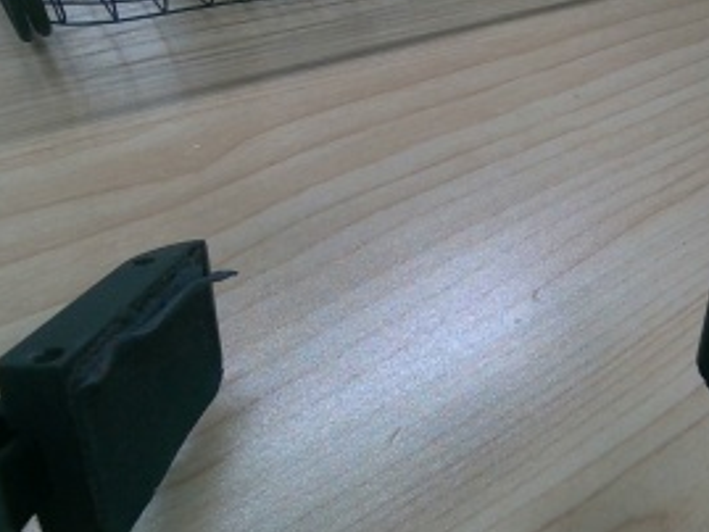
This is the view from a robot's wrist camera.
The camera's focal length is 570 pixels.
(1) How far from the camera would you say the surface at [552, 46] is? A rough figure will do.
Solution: 199 millimetres
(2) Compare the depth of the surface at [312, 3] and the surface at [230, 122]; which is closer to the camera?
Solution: The surface at [230, 122]
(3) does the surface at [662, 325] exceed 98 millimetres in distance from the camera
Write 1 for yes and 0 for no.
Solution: 1
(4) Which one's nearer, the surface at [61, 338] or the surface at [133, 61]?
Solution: The surface at [61, 338]
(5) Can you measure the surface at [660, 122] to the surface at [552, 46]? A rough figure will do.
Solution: 47 millimetres
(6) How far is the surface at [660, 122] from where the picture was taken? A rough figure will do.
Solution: 182 millimetres
